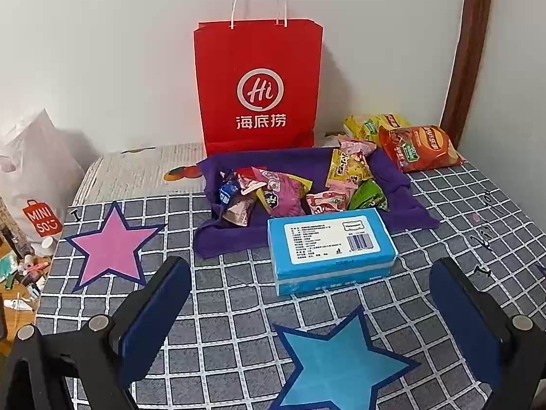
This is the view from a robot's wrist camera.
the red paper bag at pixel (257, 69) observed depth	19 inches
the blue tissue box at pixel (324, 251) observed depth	14 inches
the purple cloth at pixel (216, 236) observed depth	16 inches
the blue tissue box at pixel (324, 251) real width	4 inches
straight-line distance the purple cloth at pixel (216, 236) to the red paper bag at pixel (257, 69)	11 inches
